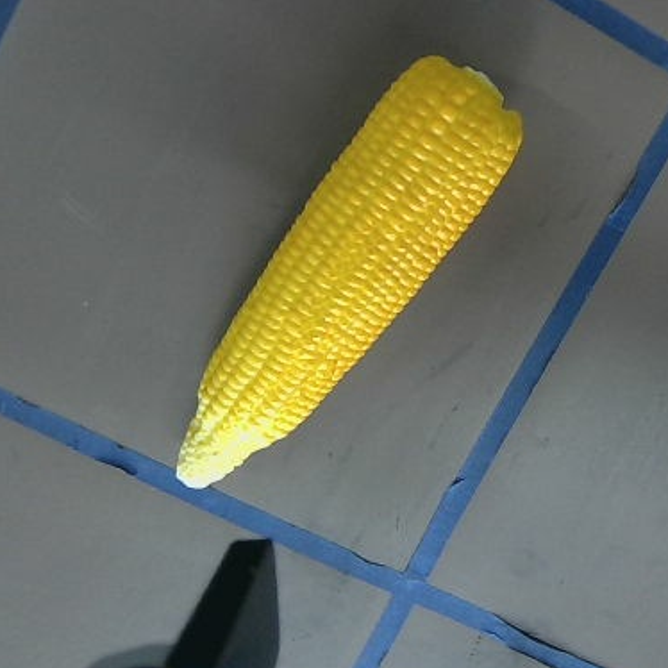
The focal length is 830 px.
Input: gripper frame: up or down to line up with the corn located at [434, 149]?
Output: up
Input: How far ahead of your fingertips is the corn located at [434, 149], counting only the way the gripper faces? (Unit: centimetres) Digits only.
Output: 11.8
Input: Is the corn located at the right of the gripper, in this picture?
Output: No
